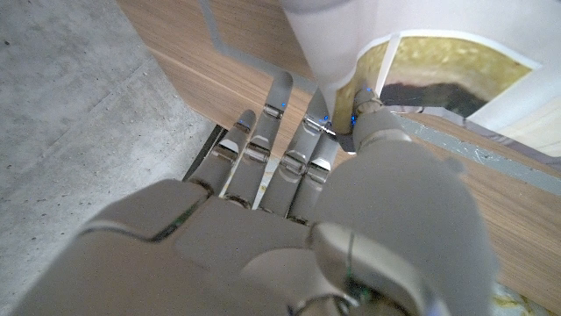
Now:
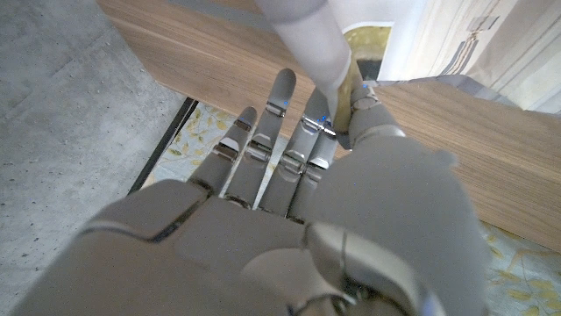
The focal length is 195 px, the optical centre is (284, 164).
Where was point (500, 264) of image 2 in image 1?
out of view
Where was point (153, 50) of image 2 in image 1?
[191, 83]
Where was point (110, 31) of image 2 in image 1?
[149, 60]
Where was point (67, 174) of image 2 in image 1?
[96, 203]
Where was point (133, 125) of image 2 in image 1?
[162, 149]
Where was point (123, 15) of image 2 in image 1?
[164, 49]
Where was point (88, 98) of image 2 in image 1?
[122, 129]
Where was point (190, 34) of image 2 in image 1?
[236, 80]
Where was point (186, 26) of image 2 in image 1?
[233, 73]
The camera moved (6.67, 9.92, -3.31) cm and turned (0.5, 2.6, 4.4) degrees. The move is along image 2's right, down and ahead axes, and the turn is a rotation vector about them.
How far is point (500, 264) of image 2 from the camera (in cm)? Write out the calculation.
Match in image 1: out of view, so can't triangulate
Depth by eye ≈ 35.2 cm
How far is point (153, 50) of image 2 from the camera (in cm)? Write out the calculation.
Match in image 1: (191, 83)
Lens distortion: small, but non-square pixels can throw off triangulation
Depth by eye ≈ 44.4 cm
